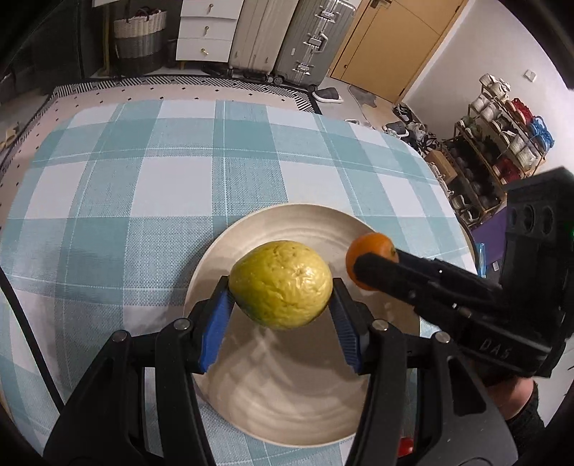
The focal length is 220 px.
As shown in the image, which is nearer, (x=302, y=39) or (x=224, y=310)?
(x=224, y=310)

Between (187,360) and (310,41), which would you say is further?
(310,41)

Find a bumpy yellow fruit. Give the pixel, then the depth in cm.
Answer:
(281, 285), 9.2 cm

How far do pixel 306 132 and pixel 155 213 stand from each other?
221 millimetres

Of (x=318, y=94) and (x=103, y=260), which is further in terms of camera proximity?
(x=318, y=94)

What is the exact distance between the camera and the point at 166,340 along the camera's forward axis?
0.06 metres

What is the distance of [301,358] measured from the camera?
0.469ft

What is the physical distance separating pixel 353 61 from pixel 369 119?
0.74 metres

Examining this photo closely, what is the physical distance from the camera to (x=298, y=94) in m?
1.28

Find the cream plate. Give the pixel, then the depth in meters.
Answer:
(309, 229), 0.189 meters

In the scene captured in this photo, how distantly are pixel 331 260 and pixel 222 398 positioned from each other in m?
0.14

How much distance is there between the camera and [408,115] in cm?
172.8

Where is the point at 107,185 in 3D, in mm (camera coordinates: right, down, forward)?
(-168, -38, 162)

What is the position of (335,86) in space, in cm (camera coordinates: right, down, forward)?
(46.8, -121.6, 161.6)

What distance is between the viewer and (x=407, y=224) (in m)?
0.26

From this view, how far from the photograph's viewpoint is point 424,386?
0.05 meters

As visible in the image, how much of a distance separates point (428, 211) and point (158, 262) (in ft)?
1.21

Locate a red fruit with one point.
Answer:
[405, 446]

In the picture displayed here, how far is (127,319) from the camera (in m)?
0.12

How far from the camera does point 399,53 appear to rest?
56.04 inches
